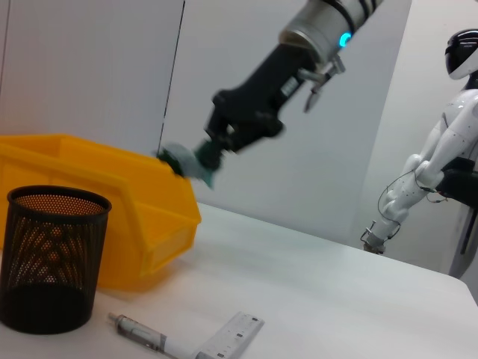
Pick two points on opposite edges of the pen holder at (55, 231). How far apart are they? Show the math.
Real size ≈ 12.9 cm
Edge pixels: (46, 334), (60, 187)
Apparent size = √((60 − 46)² + (334 − 187)²) = 148 px
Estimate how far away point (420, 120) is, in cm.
247.8
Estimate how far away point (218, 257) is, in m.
0.616
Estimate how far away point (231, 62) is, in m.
0.858
